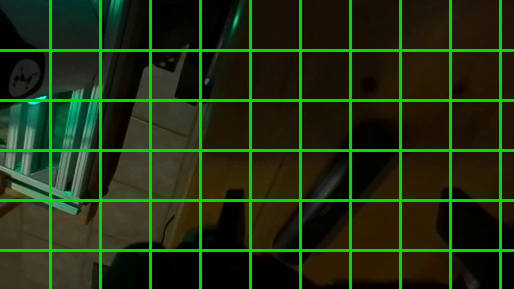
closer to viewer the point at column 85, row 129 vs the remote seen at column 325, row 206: remote seen at column 325, row 206
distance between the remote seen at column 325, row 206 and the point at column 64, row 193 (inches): 15.9
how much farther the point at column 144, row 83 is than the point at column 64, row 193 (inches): 33.0
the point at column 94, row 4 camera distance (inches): 16.4
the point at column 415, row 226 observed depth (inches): 14.7
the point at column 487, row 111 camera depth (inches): 12.1
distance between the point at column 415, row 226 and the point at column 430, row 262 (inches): 2.2
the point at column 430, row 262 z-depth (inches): 15.4
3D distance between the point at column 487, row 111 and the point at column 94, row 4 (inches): 16.4
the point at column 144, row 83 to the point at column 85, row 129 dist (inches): 37.0
